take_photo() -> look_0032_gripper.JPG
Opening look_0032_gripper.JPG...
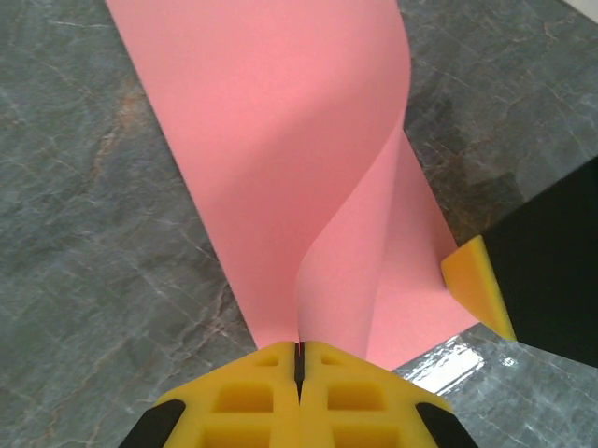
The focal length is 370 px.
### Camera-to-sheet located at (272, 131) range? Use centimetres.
15.0

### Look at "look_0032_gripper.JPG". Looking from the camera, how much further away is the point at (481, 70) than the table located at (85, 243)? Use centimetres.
3.2

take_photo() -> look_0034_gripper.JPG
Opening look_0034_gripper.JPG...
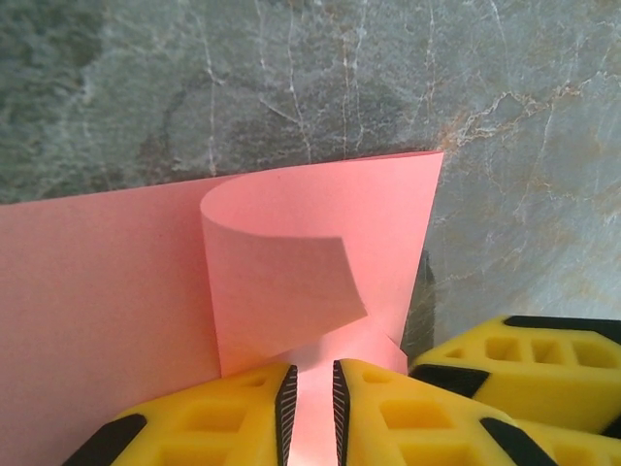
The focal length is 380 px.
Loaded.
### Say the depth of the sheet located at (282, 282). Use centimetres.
8.0

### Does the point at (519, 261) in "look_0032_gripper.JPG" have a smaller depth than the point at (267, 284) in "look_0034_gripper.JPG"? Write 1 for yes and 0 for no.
0

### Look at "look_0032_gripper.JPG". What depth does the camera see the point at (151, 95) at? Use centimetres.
14.4

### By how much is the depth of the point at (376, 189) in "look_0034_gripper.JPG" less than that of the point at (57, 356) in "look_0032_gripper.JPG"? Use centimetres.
4.4

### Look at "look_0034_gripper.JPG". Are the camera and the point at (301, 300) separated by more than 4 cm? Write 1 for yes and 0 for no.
1

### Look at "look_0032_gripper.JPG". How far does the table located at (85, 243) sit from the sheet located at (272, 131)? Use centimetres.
8.3

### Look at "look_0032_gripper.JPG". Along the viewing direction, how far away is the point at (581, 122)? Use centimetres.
17.2

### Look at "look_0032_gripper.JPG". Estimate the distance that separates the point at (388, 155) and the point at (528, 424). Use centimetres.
12.8

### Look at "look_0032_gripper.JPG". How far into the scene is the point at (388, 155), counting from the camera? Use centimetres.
15.6

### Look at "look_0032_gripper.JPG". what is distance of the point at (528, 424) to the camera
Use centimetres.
15.4

